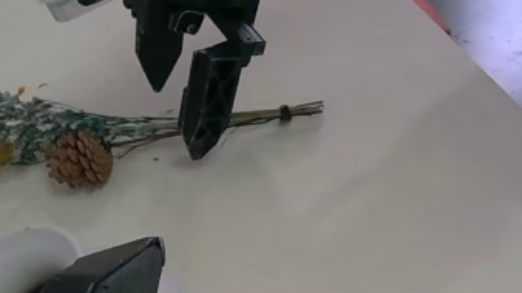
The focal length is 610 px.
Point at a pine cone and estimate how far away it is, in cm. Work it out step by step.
Position in the image: (79, 158)
Opposite edges: (47, 159), (111, 159)
Span in pixels = 111 - 47 = 64 px
Actual span: about 3.8 cm
Depth = focal length * actual span / span in pixels = 610 * 3.8 / 64 = 36.2 cm
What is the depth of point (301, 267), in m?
0.318
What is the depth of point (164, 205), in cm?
36.0
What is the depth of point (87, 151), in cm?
36.7
